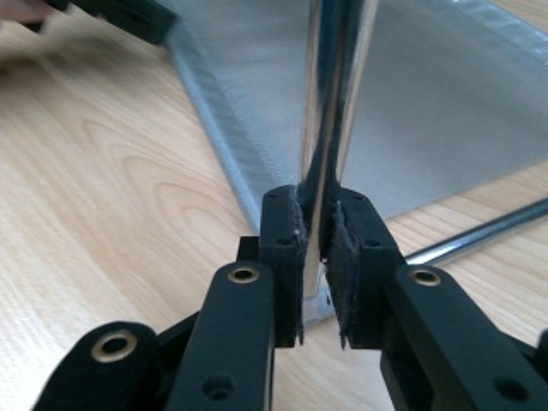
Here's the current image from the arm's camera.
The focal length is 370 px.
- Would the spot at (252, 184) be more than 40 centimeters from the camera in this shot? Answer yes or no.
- no
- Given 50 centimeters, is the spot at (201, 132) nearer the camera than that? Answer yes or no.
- yes
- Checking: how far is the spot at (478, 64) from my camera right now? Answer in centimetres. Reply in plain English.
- Roughly 26.2 centimeters from the viewpoint.
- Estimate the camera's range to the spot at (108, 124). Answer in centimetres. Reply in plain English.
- Maybe 22.4 centimeters.
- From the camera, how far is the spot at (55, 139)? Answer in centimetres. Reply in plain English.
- The camera is 21.5 centimeters from the spot at (55, 139).
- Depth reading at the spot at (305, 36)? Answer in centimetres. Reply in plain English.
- About 28.6 centimeters from the camera.
